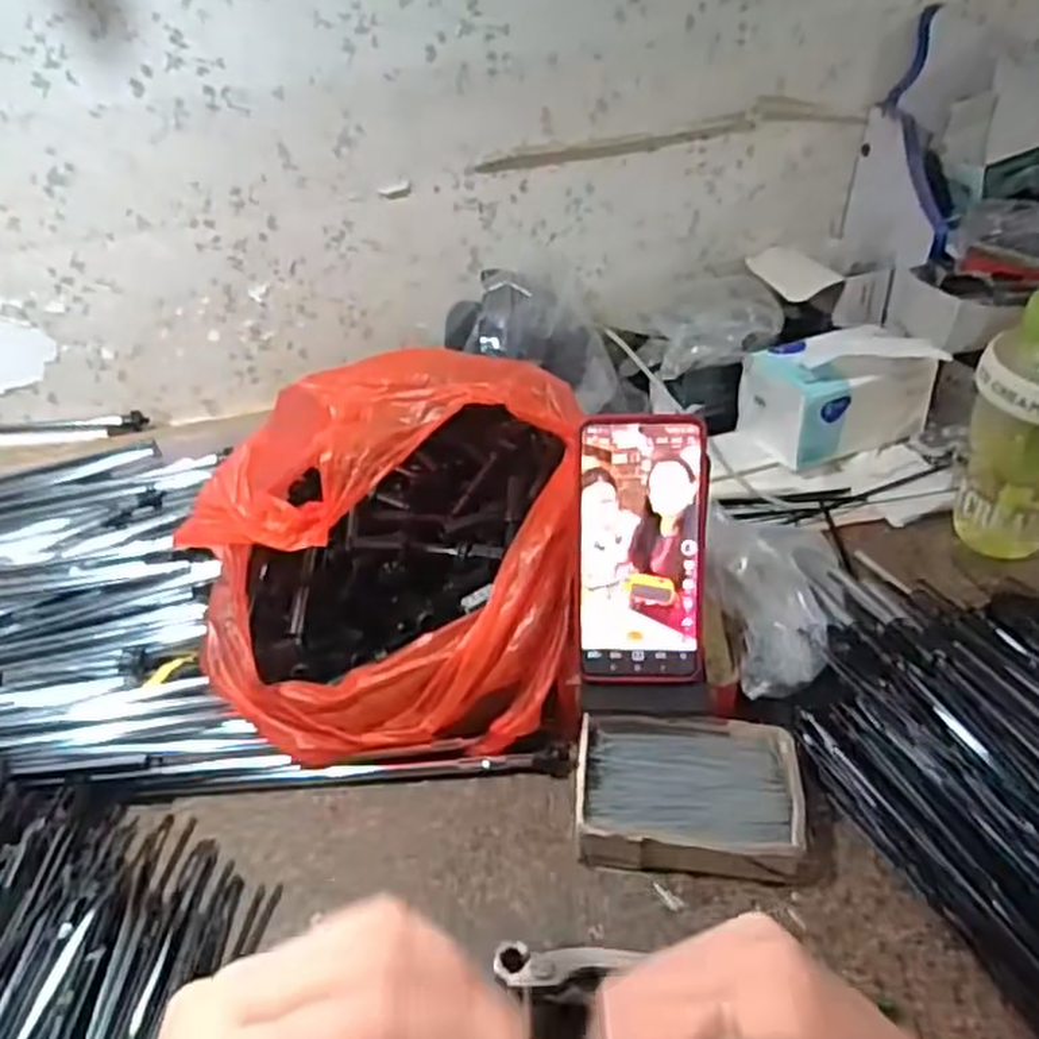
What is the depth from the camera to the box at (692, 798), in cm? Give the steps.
Opposite edges: (574, 784), (806, 807)
Physical size across the line of sight ≈ 14.1 cm
Size in the image = √((806 - 574)² + (807 - 784)²) = 233 px
Focal length ≈ 840 px
Depth = focal length × physical size / size in the image = 840 × 14.1 / 233 = 50.8 cm
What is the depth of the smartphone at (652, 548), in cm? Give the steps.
Opposite edges: (643, 415), (643, 682)
Physical size across the line of sight ≈ 16.3 cm
Size in the image = 682 - 415 = 267 px
Depth = focal length × physical size / size in the image = 840 × 16.3 / 267 = 51.3 cm
